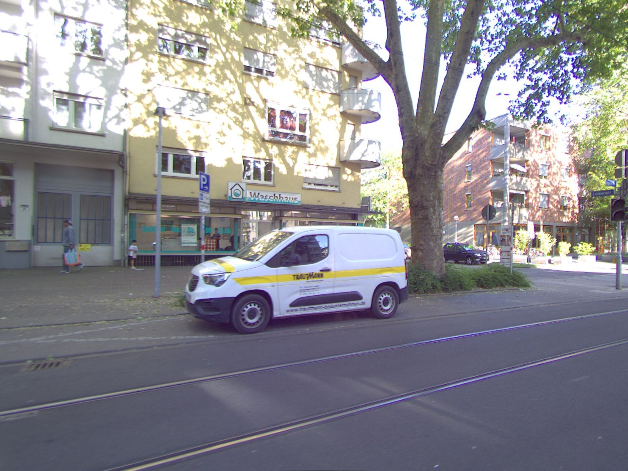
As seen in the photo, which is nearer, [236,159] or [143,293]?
[143,293]

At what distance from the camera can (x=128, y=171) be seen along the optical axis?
57.7ft

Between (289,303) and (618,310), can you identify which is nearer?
(289,303)

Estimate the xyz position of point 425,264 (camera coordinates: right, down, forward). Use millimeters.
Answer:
(3255, 821, 11118)

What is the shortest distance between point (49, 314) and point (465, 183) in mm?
41308

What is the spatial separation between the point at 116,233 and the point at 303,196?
9349mm

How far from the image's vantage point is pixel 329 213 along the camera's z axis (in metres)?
25.1

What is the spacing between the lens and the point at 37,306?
835 cm

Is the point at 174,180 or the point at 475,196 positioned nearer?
the point at 174,180

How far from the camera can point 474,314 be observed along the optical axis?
320 inches

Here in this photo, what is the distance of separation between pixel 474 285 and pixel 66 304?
11128mm

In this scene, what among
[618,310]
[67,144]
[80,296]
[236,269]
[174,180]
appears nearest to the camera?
[236,269]

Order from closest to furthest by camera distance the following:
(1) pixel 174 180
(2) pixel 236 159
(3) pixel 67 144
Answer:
1. (3) pixel 67 144
2. (1) pixel 174 180
3. (2) pixel 236 159

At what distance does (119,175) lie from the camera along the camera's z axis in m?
17.3

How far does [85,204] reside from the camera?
16962 millimetres

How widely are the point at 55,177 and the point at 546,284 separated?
19.5 metres

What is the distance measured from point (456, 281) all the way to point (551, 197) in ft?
121

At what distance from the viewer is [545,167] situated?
40.7 meters

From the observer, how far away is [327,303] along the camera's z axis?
710cm

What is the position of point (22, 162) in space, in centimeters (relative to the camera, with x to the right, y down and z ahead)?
(-1156, -277, 1574)

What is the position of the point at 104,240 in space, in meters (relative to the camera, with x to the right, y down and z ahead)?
(-9.18, 0.20, 17.29)

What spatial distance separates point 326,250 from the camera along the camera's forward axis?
7118 millimetres

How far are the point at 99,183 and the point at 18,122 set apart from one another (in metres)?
3.44
